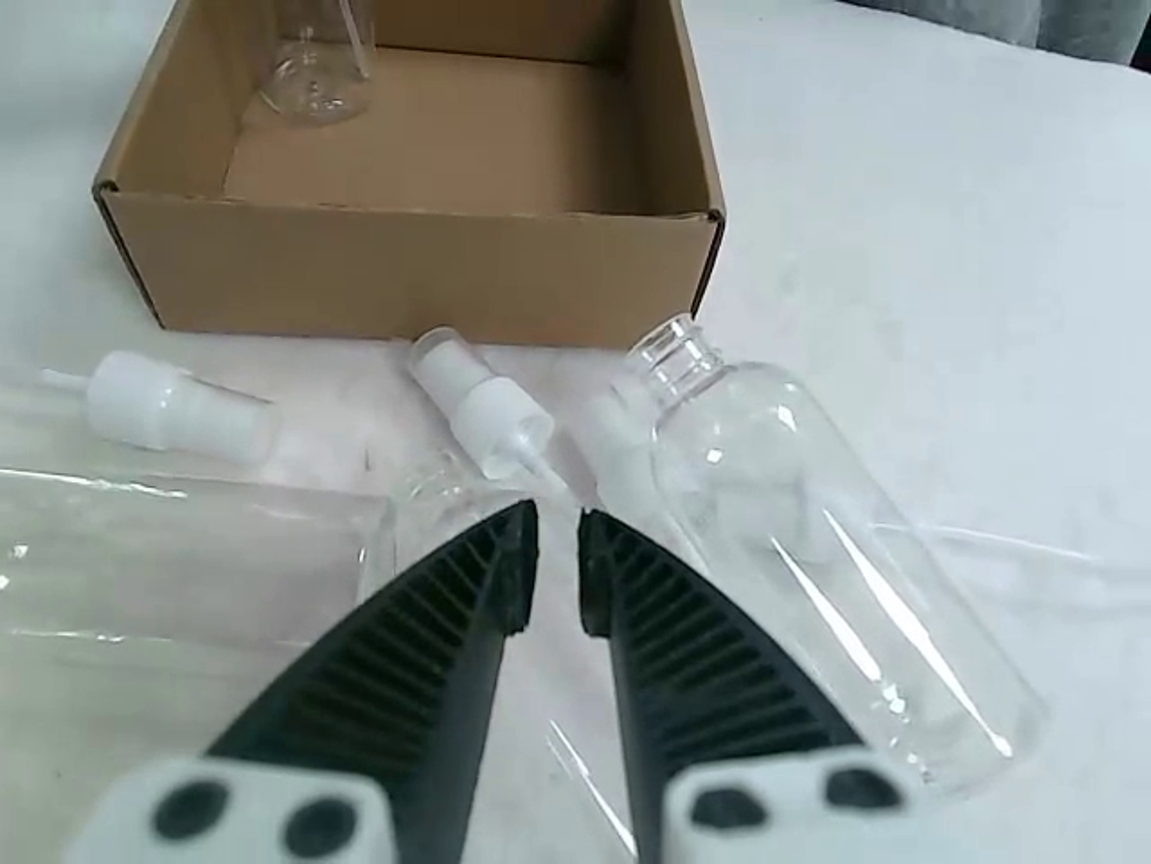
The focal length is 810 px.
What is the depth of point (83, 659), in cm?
18.3
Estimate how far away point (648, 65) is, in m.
0.300
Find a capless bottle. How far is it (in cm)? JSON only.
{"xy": [828, 522], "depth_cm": 23.5}
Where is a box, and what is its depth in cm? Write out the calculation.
Location: (416, 251)
Edge pixels: (98, 174), (716, 174)
Size in the image = 716 - 98 = 618 px
True size ≈ 16.0 cm
Distance = focal length · true size / size in the image = 810 · 16.0 / 618 = 21.0 cm
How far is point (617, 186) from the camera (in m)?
0.311
